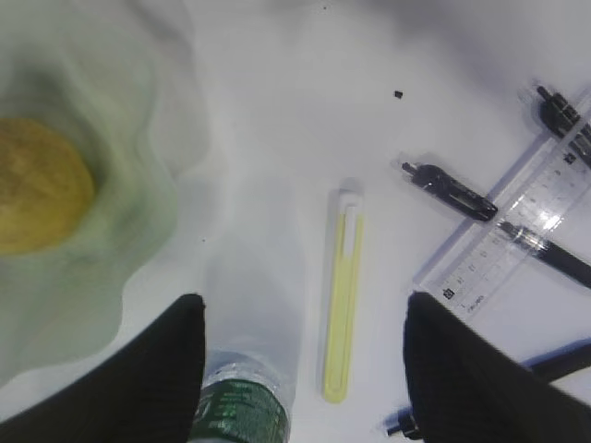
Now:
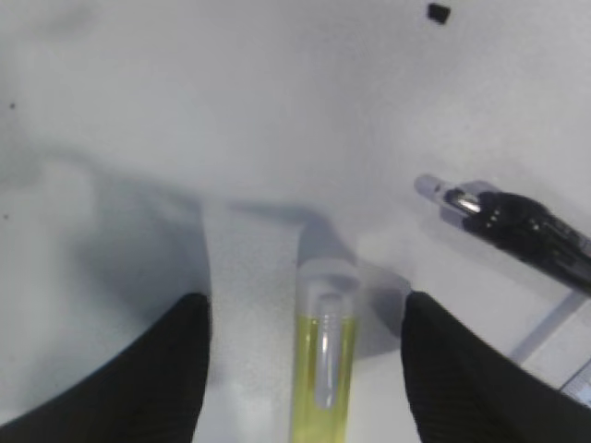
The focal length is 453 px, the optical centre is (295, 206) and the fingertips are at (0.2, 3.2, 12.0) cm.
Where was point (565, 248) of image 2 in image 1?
[452, 187]
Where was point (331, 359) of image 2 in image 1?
[351, 232]
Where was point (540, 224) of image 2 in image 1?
[440, 176]
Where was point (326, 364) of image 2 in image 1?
[349, 234]
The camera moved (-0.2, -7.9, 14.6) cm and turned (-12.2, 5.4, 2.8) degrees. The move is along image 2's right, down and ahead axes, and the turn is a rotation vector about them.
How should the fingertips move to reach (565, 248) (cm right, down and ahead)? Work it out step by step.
In image 1: (452, 187)
Lens distortion: small
Without the rotation = (452, 187) rotated by (12.2, -5.4, -2.8) degrees = (406, 83)
Shift in y = 83 - 248 = -165 px
Pixels from centre = 83 - 206 = -123 px
Depth = (focal length × move down - pixels from centre × move ahead) / shift = (453 × (-7.9) - (-123) × 14.6) / (-165) = (-3578.7 - (-1795.8)) / (-165) = -1782.9 / (-165) = 10.8 cm
Right of the camera = (x - centre x) × depth / focal length = (565 - 295) × 10.8 / 453 = 6.4 cm
Down from the camera = (y - centre y) × depth / focal length = (248 - 206) × 10.8 / 453 = 1.0 cm
From the fingertips = (right, down, depth) - fingertips = (6.4, 1.0, 10.8) - (0.2, 3.2, 12.0) = (6.2, -2.2, -1.2) cm
Between the fingers? no
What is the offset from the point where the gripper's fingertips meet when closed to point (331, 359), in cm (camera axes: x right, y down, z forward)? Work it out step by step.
In image 1: (351, 232)
Lens distortion: small
Without the rotation = (351, 232) rotated by (12.2, -5.4, -2.8) degrees = (307, 133)
Shift in y = 133 - 359 = -226 px
Pixels from centre = 133 - 206 = -73 px
Depth = (focal length × move down - pixels from centre × move ahead) / shift = (453 × (-7.9) - (-73) × 14.6) / (-226) = (-3578.7 - (-1065.8)) / (-226) = -2512.9 / (-226) = 11.1 cm
Right of the camera = (x - centre x) × depth / focal length = (331 - 295) × 11.1 / 453 = 0.9 cm
Down from the camera = (y - centre y) × depth / focal length = (359 - 206) × 11.1 / 453 = 3.7 cm
From the fingertips = (right, down, depth) - fingertips = (0.9, 3.7, 11.1) - (0.2, 3.2, 12.0) = (0.7, 0.5, -0.9) cm
Between the fingers? yes
